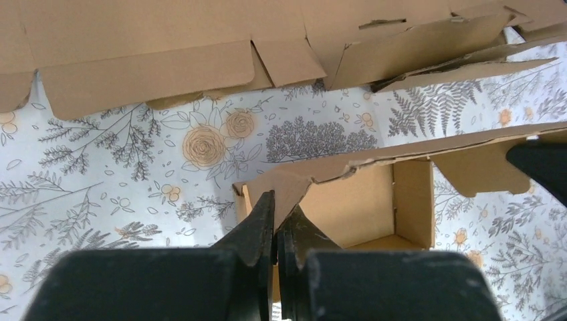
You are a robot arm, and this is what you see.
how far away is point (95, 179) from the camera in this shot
About 24.7 cm.
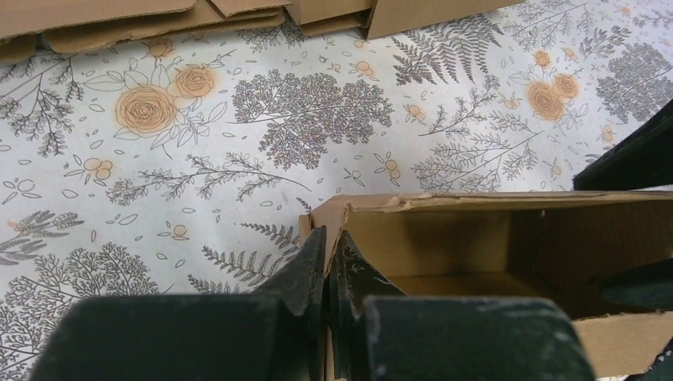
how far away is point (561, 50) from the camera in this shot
About 38.1 cm.
